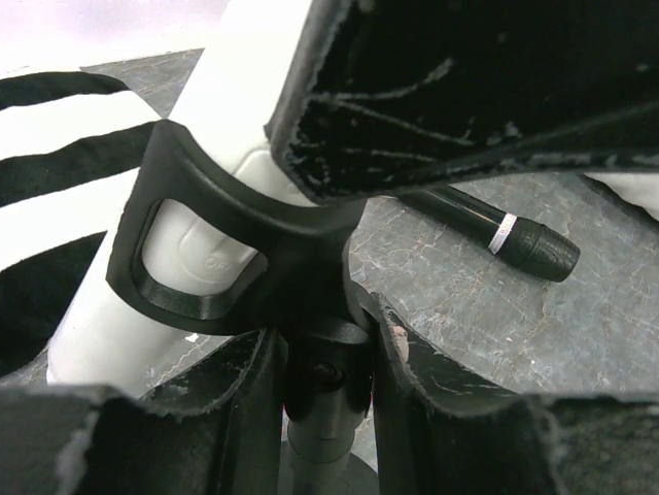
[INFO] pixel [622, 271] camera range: 0.436 meters.
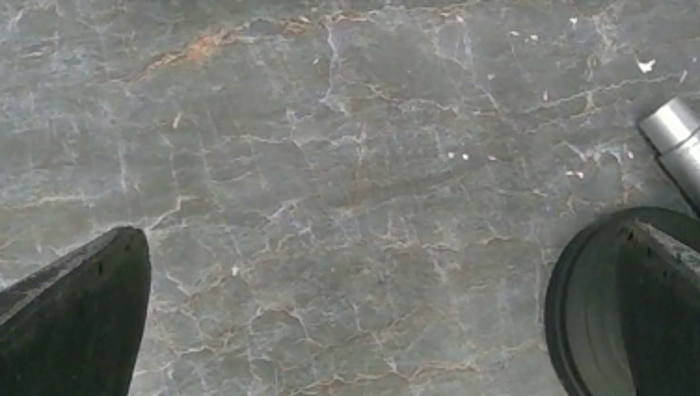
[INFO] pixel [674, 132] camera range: 0.396 meters.
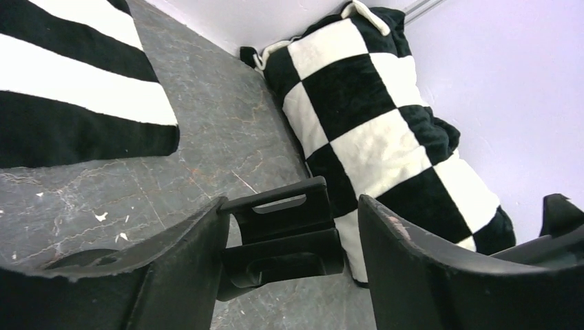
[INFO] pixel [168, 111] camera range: 0.341 meters.
